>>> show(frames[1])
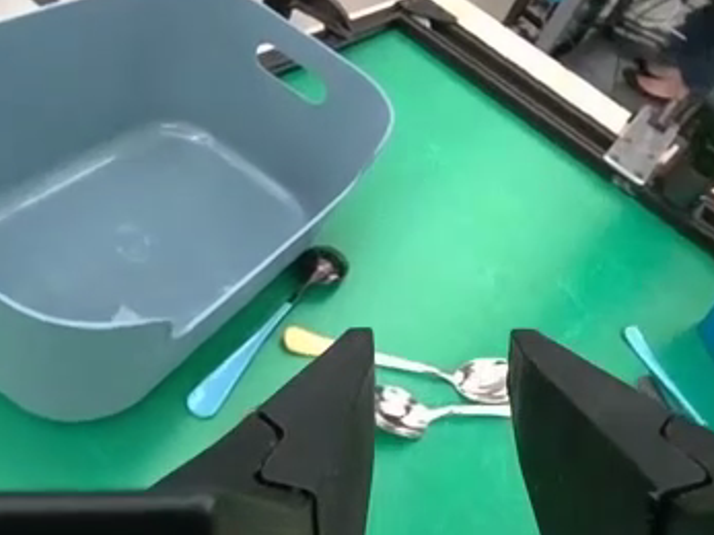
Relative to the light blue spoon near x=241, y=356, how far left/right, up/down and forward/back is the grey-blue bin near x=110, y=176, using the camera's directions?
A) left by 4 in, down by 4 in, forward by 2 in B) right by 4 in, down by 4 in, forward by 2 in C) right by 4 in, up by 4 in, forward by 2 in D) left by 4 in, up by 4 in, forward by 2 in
D) left by 4 in, up by 4 in, forward by 2 in
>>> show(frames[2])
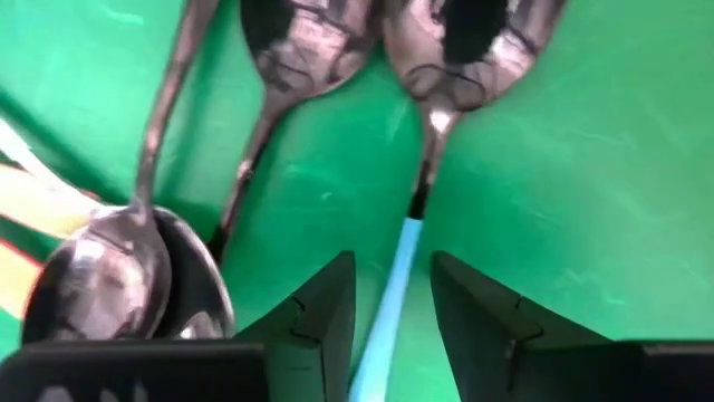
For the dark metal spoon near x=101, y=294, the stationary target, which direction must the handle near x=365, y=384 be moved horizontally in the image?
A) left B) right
A) left
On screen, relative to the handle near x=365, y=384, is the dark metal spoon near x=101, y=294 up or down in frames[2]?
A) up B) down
A) up
